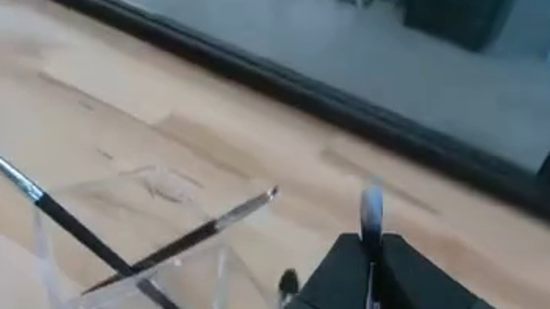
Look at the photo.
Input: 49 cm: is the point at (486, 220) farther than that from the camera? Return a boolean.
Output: false
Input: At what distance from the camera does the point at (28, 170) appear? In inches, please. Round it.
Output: 14 in
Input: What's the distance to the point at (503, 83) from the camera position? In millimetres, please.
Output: 2436 mm
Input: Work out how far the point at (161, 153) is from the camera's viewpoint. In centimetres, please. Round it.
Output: 38 cm
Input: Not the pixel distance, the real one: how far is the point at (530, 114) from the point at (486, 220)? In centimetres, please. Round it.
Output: 214 cm
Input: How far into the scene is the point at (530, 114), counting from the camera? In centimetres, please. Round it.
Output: 224 cm
